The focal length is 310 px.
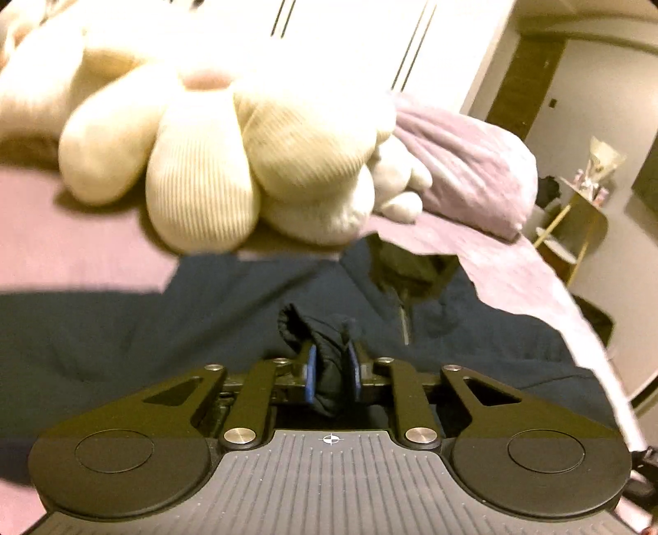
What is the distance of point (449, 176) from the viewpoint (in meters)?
0.586

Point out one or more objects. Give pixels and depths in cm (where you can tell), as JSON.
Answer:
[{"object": "dark navy zip jacket", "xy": [230, 313], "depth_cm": 23.8}, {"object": "cream plush toy", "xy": [230, 165], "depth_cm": 31.2}, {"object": "purple bed cover", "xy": [74, 247], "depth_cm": 27.4}, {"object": "purple pillow", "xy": [465, 173], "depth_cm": 59.0}, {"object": "side table", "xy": [557, 223]}]

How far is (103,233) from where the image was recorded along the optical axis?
310 millimetres

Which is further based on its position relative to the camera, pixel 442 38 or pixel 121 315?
pixel 442 38

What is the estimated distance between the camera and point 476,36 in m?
1.341

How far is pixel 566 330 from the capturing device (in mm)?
431

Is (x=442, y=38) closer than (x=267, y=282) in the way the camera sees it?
No

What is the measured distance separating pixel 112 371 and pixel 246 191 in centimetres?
23.3

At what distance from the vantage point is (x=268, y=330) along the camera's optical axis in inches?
9.54

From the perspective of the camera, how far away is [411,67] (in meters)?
1.529

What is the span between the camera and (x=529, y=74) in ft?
7.379

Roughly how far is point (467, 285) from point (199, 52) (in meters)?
0.497

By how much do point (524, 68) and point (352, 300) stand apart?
369.5cm

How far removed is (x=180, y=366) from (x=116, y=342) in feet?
0.190

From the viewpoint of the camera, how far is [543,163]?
2103mm

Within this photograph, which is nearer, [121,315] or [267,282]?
[121,315]

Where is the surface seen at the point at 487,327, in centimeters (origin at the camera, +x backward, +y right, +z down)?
(-33.2, 19.0, 6.7)

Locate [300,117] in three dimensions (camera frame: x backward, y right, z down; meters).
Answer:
(-0.303, -0.030, -0.168)
